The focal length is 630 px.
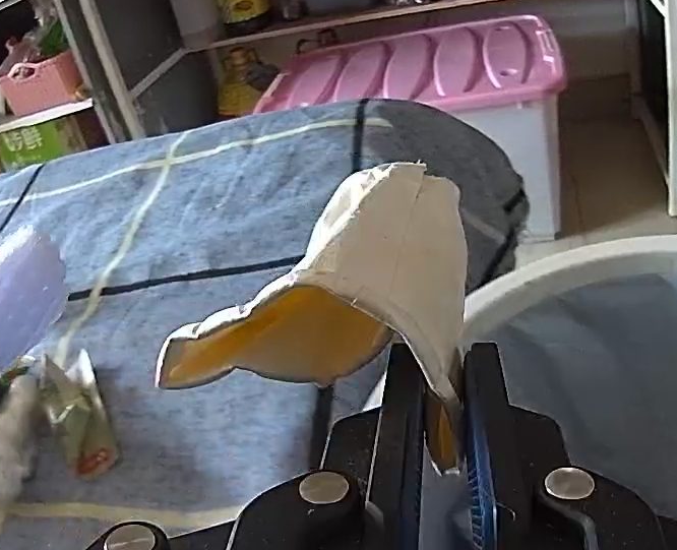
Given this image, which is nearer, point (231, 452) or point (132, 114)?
point (231, 452)

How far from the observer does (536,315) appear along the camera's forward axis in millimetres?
279

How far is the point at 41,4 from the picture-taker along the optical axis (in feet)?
3.541

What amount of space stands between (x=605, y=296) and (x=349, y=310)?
0.199 meters

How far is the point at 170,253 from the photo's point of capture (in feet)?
1.241

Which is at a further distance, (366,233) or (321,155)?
(321,155)

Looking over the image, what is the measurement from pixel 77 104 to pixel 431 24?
74.6 cm

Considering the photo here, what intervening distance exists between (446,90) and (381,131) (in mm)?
543

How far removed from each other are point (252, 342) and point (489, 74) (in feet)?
3.041

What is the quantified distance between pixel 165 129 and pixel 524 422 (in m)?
1.300

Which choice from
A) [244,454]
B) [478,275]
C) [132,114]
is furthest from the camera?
[132,114]

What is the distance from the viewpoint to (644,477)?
0.297 meters

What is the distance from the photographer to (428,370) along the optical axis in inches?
4.25

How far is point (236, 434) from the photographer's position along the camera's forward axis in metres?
0.253

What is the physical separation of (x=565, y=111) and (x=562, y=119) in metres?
0.022

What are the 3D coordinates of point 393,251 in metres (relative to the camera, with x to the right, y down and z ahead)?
(0.011, -0.004, 0.120)

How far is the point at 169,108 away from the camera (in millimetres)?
1307

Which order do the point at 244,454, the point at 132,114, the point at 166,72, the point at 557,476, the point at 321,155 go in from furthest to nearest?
the point at 166,72 > the point at 132,114 > the point at 321,155 > the point at 244,454 > the point at 557,476

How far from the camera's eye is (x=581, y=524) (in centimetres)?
7.1

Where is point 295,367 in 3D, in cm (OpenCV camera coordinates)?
(-0.9, 1.8, 12.2)

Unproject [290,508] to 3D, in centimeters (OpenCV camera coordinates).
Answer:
(-0.7, 3.1, 7.9)

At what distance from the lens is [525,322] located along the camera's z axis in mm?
278
